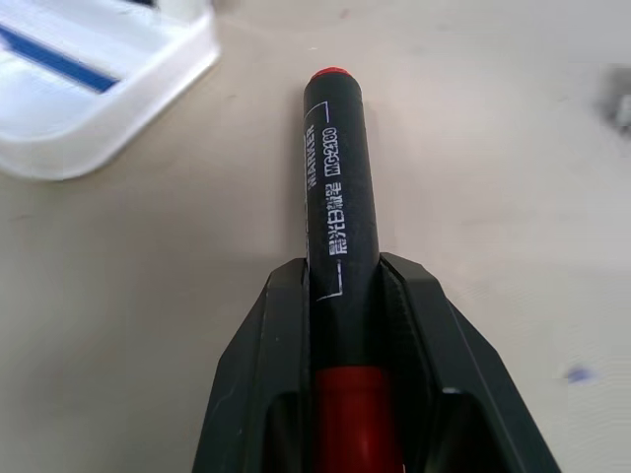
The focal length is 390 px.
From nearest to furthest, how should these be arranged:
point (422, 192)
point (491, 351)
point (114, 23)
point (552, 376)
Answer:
point (491, 351) → point (552, 376) → point (422, 192) → point (114, 23)

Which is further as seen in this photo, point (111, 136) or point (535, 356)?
point (111, 136)

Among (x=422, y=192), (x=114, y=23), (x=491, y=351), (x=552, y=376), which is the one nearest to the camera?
(x=491, y=351)

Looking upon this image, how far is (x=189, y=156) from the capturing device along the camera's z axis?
12.7 cm

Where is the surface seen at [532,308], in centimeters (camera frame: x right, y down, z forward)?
(5.9, 1.9, 10.2)

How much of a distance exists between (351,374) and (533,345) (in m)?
0.053

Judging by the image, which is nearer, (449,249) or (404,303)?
(404,303)

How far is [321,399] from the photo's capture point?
0.245ft

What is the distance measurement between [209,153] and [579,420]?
12.4 centimetres

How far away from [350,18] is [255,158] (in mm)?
91

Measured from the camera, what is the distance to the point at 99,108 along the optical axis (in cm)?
11.6

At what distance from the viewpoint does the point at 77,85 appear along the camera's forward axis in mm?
138

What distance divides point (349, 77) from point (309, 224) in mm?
54

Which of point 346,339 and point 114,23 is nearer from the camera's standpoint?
point 346,339

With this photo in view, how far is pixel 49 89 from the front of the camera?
136 millimetres

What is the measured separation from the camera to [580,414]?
89 millimetres

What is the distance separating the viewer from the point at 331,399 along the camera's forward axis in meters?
0.074

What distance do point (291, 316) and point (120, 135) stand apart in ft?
0.312

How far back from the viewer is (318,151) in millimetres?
104

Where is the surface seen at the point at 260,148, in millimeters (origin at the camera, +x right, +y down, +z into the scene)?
(-17, -29, 130)

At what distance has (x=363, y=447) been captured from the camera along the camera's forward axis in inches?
2.70

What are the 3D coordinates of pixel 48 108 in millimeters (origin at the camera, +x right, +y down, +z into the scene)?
(-89, -43, 131)
